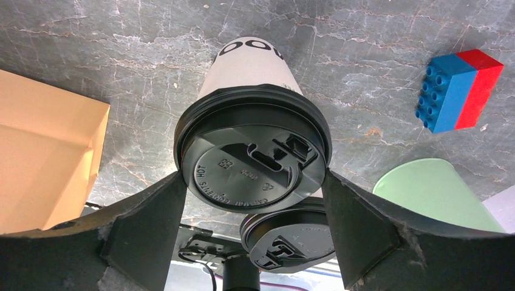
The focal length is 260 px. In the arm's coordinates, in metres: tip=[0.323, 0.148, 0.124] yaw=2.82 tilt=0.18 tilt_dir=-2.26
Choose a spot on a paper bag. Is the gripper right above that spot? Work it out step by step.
Paper bag: at (52, 119)
Going straight down, the gripper lands at: (253, 175)
Offset right in the image: about -0.157 m
Offset up in the image: about -0.010 m (measured parallel to the ground, though from here the point appears above the landing spot)
Image right, in the arm's axes = (cos(yaw), sin(yaw)) = (cos(2.82), sin(2.82)) = (-0.949, 0.316)
Image up, in the arm's axes = (-sin(yaw), cos(yaw)) = (-0.316, -0.949)
Move = offset right * image right + offset up * image up = -0.157 * (-0.949, 0.316) + (-0.010) * (-0.316, -0.949) = (0.152, -0.040) m
New position = tip + move = (0.323, 0.148) + (0.152, -0.040) = (0.475, 0.108) m
Length of the move = sqrt(0.152^2 + (-0.040)^2) = 0.157 m
Lined up (within 0.02 m)? 0.157 >= 0.02, so no
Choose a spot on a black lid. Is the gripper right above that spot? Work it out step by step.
Black lid: at (252, 145)
Going straight down, the gripper lands at: (253, 175)
Offset right in the image: about 0.000 m
Offset up in the image: about 0.026 m
Image right, in the arm's axes = (cos(yaw), sin(yaw)) = (cos(2.82), sin(2.82)) = (-0.949, 0.316)
Image up, in the arm's axes = (-sin(yaw), cos(yaw)) = (-0.316, -0.949)
Move = offset right * image right + offset up * image up = 0.000 * (-0.949, 0.316) + 0.026 * (-0.316, -0.949) = (-0.008, -0.025) m
New position = tip + move = (0.323, 0.148) + (-0.008, -0.025) = (0.315, 0.123) m
Length of the move = sqrt((-0.008)^2 + (-0.025)^2) = 0.026 m
Lined up (within 0.02 m)? 0.026 >= 0.02, so no
